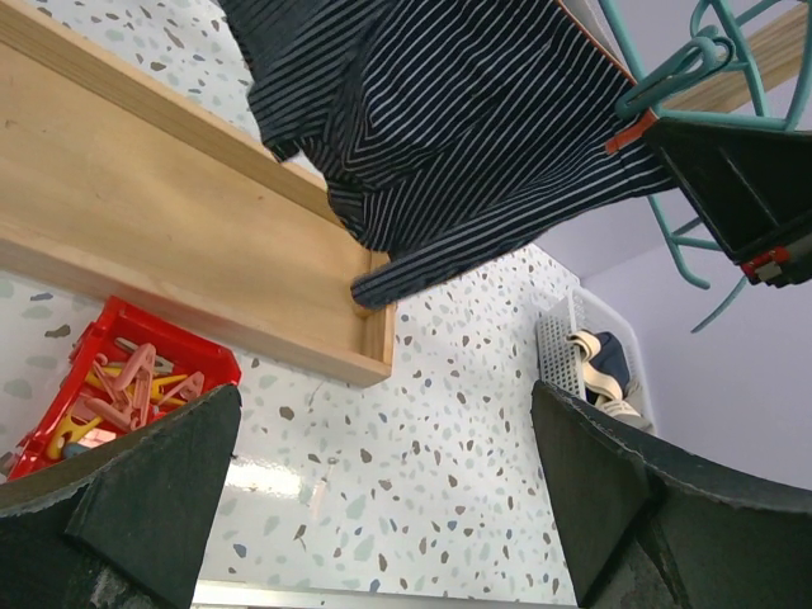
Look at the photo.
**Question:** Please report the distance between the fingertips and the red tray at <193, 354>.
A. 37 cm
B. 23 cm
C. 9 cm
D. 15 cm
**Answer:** A. 37 cm

